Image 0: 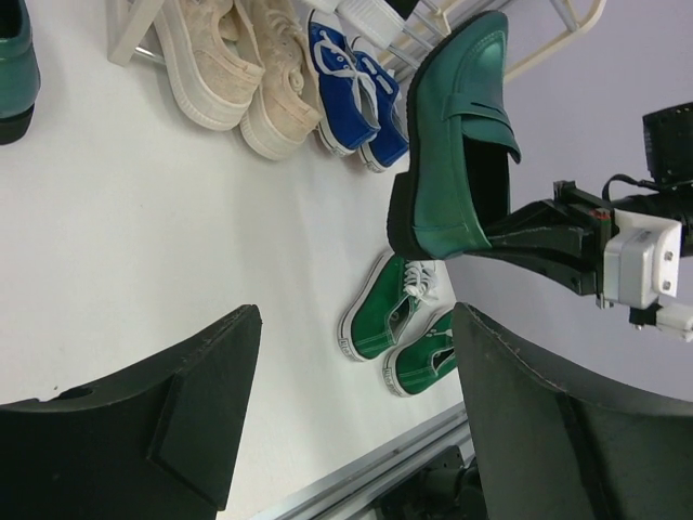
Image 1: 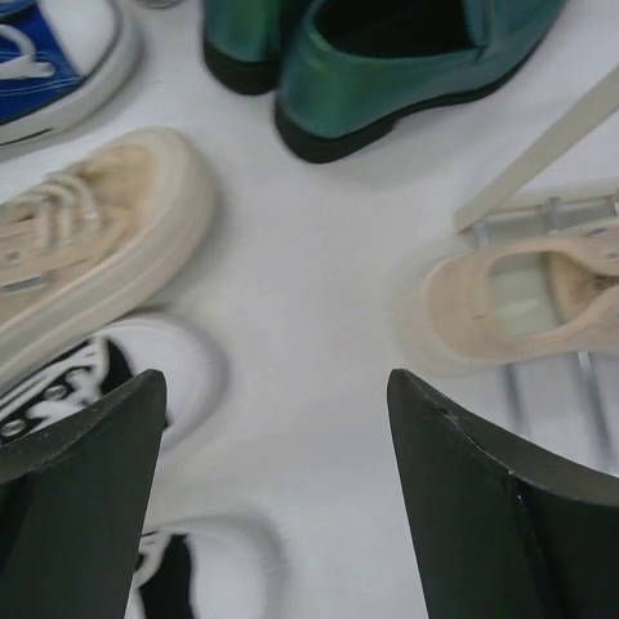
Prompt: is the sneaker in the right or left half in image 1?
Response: left

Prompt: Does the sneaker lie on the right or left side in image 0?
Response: left

